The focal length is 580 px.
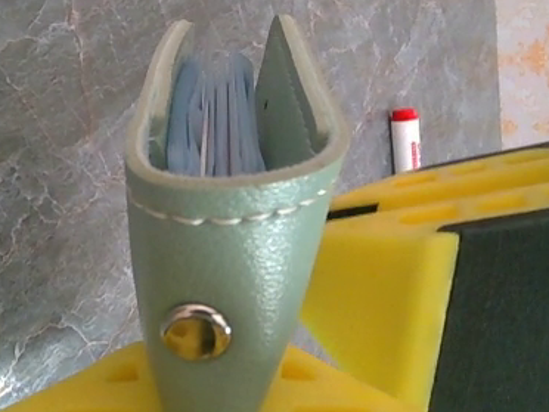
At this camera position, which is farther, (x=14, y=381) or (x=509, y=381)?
(x=14, y=381)

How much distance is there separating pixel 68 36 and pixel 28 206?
49mm

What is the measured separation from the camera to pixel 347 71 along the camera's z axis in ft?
0.989

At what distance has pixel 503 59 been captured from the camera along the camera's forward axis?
58.2 centimetres

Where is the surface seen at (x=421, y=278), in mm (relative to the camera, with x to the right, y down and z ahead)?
(22, 11, 92)

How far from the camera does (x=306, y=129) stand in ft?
0.233

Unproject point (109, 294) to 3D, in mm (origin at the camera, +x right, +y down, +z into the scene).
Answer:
(-51, 27, 177)

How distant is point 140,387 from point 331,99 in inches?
1.75

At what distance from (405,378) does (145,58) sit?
0.424 ft

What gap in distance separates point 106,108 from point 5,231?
0.048 meters

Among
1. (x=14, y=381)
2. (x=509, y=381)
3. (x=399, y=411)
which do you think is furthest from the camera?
(x=14, y=381)

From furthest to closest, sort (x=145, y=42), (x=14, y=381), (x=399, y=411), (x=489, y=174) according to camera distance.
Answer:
(x=145, y=42)
(x=14, y=381)
(x=489, y=174)
(x=399, y=411)

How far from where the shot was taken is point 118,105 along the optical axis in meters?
0.174

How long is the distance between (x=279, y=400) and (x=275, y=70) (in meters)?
0.048

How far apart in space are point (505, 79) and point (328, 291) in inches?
21.26

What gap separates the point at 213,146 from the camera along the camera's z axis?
0.276 feet

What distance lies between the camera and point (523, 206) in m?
0.101

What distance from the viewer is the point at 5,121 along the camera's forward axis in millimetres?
142

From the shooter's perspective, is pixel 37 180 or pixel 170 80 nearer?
pixel 170 80

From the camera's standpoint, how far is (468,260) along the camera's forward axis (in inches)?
3.57

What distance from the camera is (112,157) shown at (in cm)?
17.4

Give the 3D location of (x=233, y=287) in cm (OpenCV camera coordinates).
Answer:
(-0.4, 0.7, 5.4)

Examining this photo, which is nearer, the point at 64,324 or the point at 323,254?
the point at 323,254
